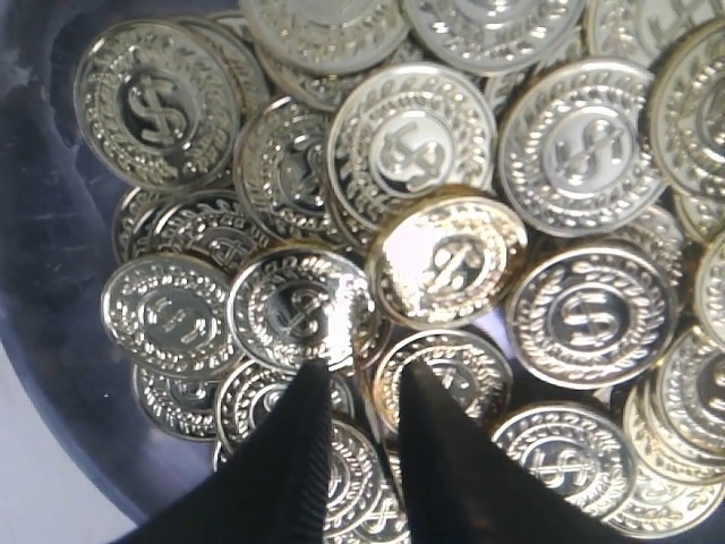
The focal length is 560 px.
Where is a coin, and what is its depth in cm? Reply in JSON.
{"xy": [156, 112], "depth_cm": 11.4}
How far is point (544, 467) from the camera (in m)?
0.132
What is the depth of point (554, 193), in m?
0.112
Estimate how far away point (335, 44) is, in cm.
10.5
